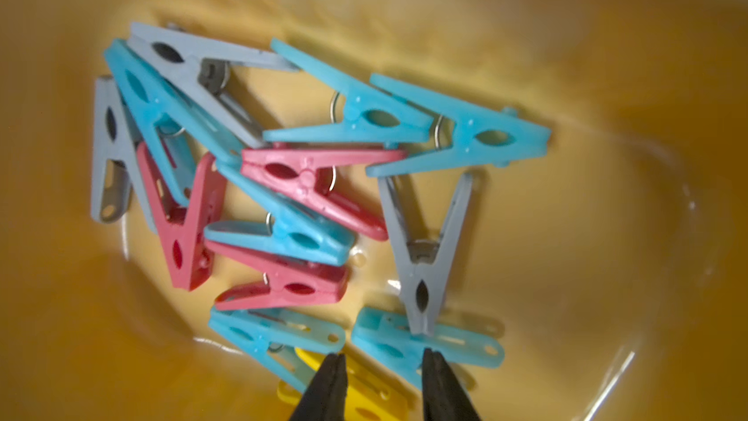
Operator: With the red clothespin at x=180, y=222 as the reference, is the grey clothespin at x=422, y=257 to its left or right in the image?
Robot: right
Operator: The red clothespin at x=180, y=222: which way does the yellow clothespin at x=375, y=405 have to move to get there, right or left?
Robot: left
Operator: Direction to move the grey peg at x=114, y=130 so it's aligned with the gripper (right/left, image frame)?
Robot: right
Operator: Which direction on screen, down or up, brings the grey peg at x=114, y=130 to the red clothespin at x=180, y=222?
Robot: down
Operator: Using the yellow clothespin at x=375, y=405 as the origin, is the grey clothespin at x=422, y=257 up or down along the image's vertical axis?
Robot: up
